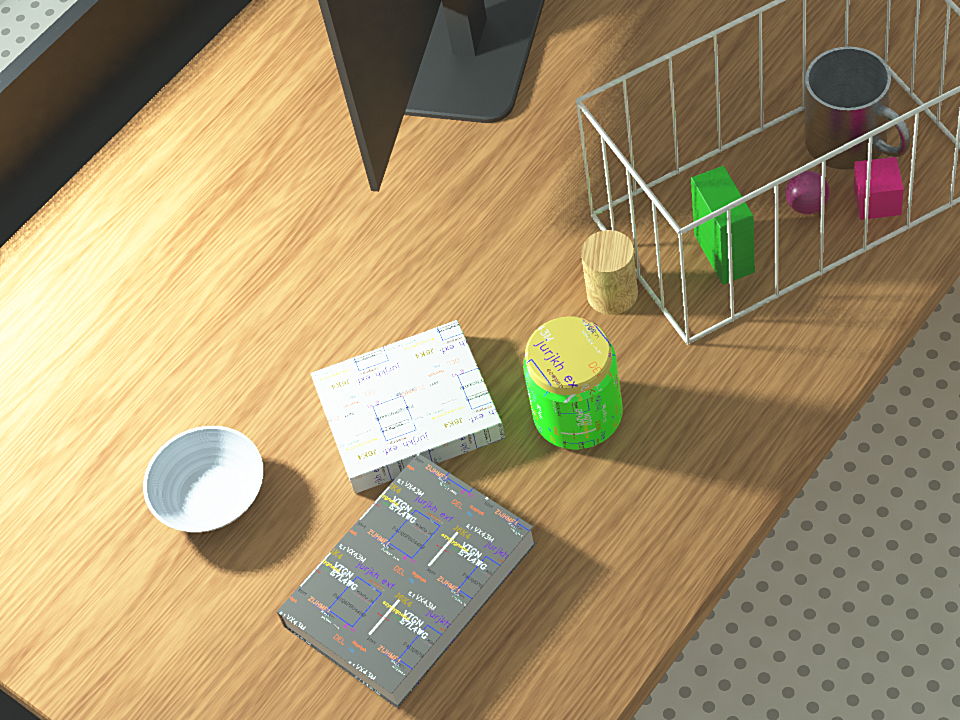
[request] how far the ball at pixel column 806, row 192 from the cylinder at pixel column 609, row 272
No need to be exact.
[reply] 0.2 m
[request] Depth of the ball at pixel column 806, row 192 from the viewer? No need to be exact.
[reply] 1.9 m
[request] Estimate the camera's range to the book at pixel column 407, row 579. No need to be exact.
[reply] 1.7 m
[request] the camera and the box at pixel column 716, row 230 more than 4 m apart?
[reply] No
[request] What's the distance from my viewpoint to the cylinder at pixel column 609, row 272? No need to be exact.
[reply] 1.8 m
